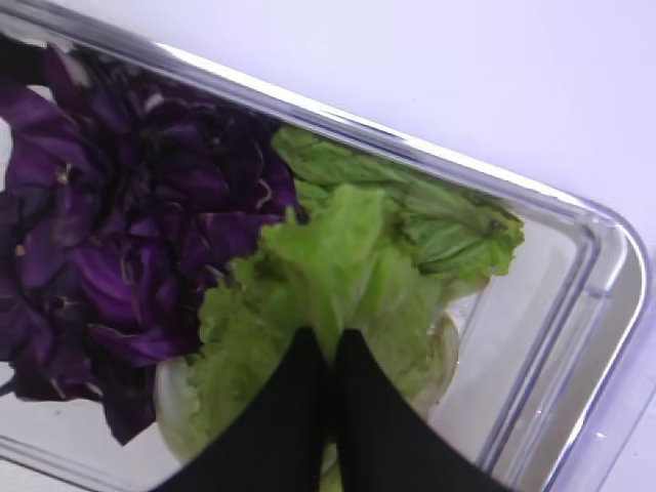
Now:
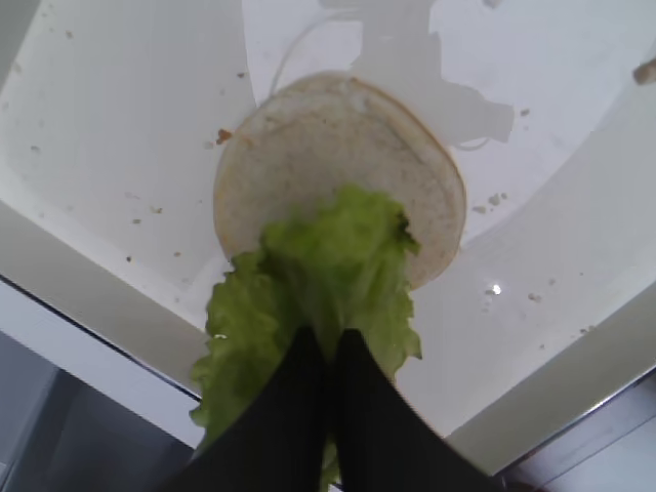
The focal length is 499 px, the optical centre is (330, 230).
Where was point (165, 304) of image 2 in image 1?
out of view
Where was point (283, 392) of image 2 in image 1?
on the gripper
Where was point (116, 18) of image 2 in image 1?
out of view
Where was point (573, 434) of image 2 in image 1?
out of view
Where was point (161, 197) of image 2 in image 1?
out of view
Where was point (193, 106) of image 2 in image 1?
out of view
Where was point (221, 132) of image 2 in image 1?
out of view
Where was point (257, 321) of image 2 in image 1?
moved
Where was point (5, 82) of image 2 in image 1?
out of view
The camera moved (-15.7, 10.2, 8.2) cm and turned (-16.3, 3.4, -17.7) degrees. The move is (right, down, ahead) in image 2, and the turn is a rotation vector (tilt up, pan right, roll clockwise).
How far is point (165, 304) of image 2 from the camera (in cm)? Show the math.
Match in image 1: out of view, so can't triangulate
Depth: about 21.9 cm
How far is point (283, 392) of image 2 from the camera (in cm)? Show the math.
Match in image 1: it moves with the camera, so can't triangulate
Depth: about 8.8 cm
